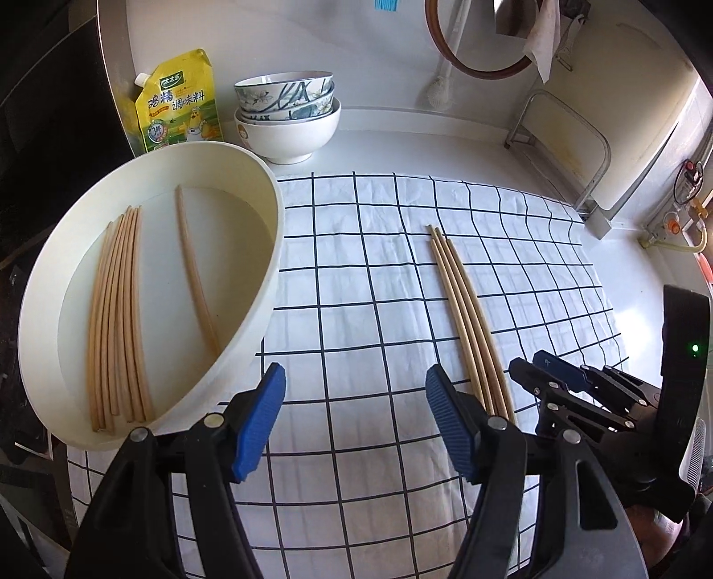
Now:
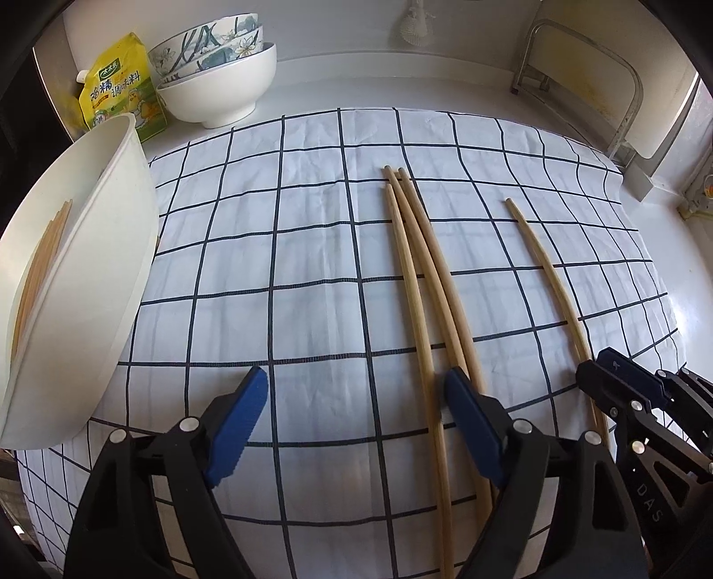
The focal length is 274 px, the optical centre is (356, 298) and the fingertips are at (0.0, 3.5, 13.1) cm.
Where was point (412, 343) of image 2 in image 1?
[457, 336]
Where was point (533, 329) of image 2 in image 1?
[516, 329]
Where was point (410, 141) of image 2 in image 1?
[441, 205]
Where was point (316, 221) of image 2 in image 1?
[392, 261]
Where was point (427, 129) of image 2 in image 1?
[452, 197]
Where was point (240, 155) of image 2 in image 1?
[324, 201]
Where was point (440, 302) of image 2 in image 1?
[469, 314]
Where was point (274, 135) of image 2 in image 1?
[349, 189]
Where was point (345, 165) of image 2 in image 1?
[402, 220]
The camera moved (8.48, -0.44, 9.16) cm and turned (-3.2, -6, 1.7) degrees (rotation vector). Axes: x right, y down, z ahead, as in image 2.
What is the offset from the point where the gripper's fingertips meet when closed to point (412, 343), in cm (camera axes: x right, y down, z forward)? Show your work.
Match in image 1: (457, 336)
Lens distortion: too large to triangulate
Depth ≈ 12.7 cm
Right of the camera = (x - centre x) · depth / focal length = (412 - 356) · 12.7 / 274 = 2.6 cm
Down from the camera = (y - centre y) · depth / focal length = (343 - 298) · 12.7 / 274 = 2.1 cm
From the fingertips = (right, down, depth) - fingertips = (2.6, 2.1, 12.7) - (0.0, 3.5, 13.1) = (2.6, -1.4, -0.4) cm
Between the fingers? maybe
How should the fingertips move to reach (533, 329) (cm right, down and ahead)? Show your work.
Match in image 1: (516, 329)
Lens distortion: too large to triangulate
Depth ≈ 13.0 cm
Right of the camera ≈ 10.0 cm
Down from the camera ≈ 1.7 cm
From the fingertips = (right, down, depth) - fingertips = (10.0, 1.7, 13.0) - (0.0, 3.5, 13.1) = (10.0, -1.8, -0.1) cm
Between the fingers? no
